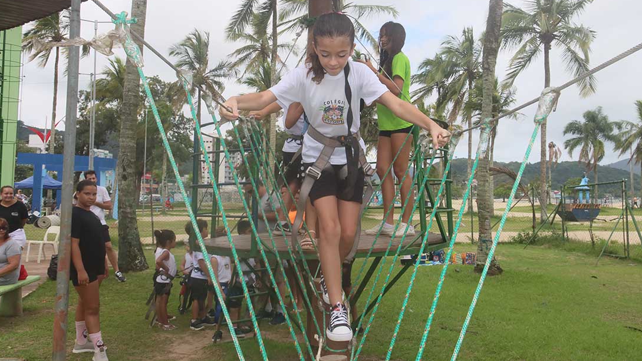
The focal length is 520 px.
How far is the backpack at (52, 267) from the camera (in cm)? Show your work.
Opposite edges: (53, 254), (51, 280)
Real size ≈ 36.8 cm
Apparent size = √((53 - 51)² + (280 - 254)²) = 26 px
Distance = focal length × real size / apparent size = 520 × 36.8 / 26 = 736.0 cm
